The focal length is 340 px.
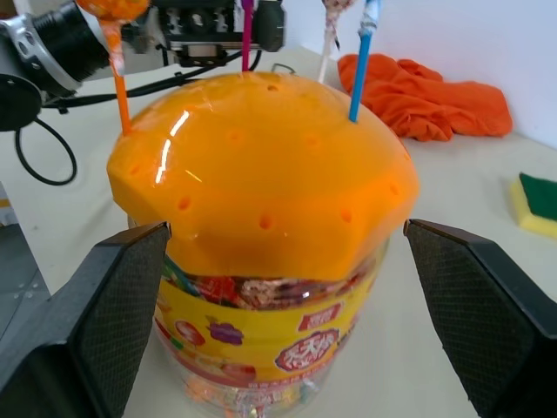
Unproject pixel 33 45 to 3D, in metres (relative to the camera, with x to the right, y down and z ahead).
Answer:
(-0.195, -0.131, 0.278)

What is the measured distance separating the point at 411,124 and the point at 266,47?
40.9 cm

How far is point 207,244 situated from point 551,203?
492mm

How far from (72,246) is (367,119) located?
324mm

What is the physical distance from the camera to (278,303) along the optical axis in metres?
0.137

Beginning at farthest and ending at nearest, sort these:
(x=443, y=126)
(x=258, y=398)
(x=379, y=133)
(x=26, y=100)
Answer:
(x=443, y=126) > (x=26, y=100) > (x=258, y=398) > (x=379, y=133)

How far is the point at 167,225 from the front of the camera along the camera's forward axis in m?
0.100

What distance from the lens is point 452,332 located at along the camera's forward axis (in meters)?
0.079

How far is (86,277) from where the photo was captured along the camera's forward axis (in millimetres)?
65

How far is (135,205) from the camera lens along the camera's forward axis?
134mm

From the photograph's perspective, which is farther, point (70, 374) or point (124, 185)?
point (124, 185)

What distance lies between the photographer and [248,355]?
0.164 m

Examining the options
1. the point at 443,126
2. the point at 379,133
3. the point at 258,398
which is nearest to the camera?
the point at 379,133

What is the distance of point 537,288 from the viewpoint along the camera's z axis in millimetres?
63

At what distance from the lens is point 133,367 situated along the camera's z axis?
0.241ft

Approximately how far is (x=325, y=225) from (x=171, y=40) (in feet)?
0.655

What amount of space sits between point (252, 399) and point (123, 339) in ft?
0.539

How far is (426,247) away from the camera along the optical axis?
94 mm

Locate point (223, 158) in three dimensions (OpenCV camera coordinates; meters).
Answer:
(-0.018, -0.017, 0.126)

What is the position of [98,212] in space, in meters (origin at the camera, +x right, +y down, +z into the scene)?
(-0.197, 0.007, 0.388)

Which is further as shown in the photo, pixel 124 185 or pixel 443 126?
pixel 443 126

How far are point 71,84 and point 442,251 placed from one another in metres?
0.344

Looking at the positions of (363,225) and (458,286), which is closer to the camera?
(458,286)
